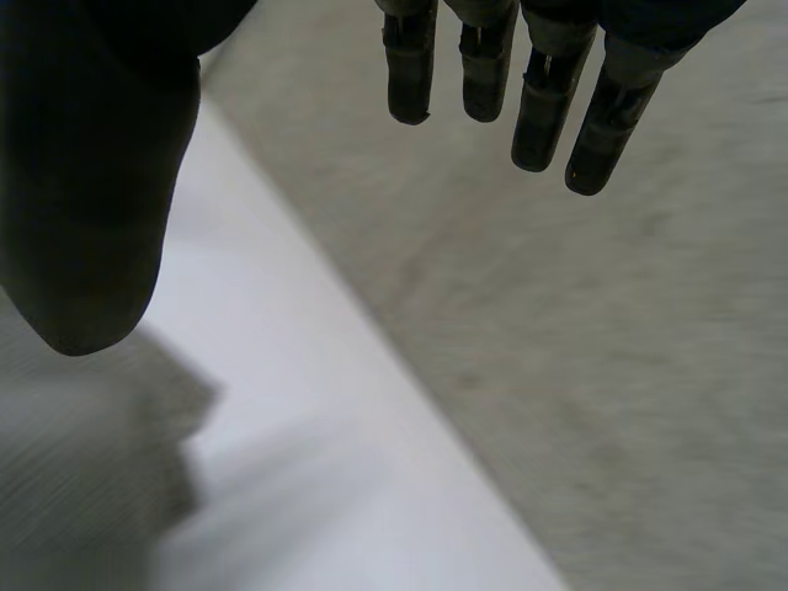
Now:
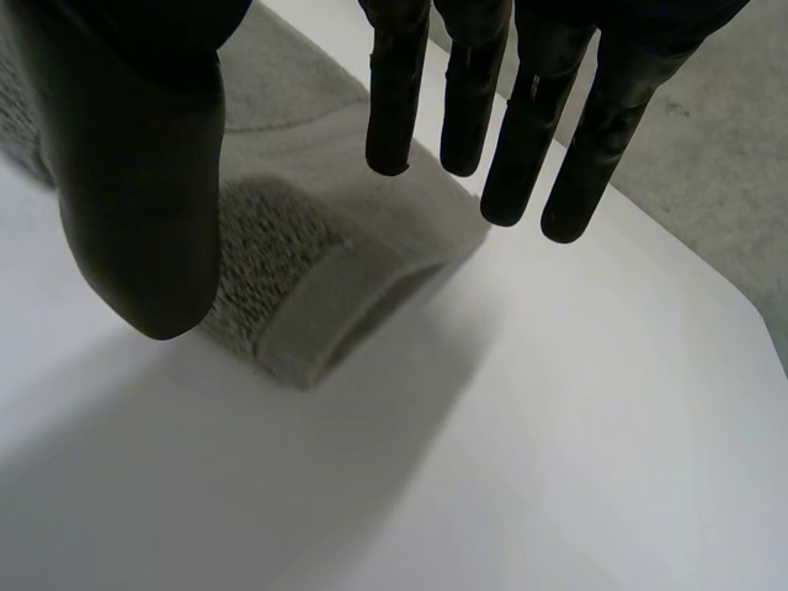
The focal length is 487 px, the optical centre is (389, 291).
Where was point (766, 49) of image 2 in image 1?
[644, 460]
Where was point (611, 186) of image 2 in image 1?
[517, 527]
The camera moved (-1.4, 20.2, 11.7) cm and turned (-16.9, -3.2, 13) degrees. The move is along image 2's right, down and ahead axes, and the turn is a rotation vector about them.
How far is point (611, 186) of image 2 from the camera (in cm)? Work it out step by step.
Match in image 1: (517, 527)
Lens distortion: small
Without the rotation = (517, 527) rotated by (16.9, 3.2, -13) degrees = (566, 337)
Disparity in y = 337 - 186 = 151 px
Pixels from centre = 337 - 291 = 46 px
Depth = (focal length * move down - pixels from centre * move ahead) / disparity = (487 * 20.2 - 46 * 11.7) / 151 = (9837.4 - 538.2) / 151 = 9299.2 / 151 = 61.6 cm
